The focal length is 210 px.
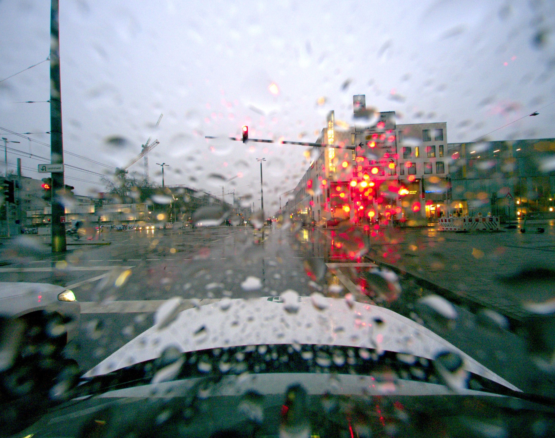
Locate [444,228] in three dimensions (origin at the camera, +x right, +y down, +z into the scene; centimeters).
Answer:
(1316, 89, 1672)

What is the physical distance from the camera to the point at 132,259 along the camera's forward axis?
26.2 ft

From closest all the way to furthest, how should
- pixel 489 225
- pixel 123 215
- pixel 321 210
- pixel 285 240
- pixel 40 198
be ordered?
pixel 40 198 < pixel 489 225 < pixel 321 210 < pixel 285 240 < pixel 123 215

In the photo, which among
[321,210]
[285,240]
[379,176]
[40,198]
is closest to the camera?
[40,198]

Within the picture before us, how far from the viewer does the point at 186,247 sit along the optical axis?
10.9m

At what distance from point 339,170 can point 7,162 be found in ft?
49.9

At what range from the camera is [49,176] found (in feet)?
32.8

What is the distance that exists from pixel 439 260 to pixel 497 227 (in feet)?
42.6

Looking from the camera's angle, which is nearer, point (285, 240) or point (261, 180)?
point (261, 180)

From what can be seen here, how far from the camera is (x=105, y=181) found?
11277 mm

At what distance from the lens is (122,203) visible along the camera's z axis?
79815 mm

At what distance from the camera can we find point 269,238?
1901 cm

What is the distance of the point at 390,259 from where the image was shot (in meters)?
6.95

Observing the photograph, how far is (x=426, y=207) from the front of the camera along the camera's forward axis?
145ft

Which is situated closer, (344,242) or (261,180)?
(344,242)

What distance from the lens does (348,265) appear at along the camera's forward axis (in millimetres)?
6666

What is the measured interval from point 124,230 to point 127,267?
72.4m

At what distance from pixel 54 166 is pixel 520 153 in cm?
7563

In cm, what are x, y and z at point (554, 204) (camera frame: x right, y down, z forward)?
(6109, -302, 4652)

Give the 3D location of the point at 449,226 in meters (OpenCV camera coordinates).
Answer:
(13.13, 0.67, 16.22)

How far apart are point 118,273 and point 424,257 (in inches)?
386

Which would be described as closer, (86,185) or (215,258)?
(215,258)

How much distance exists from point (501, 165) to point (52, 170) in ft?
236
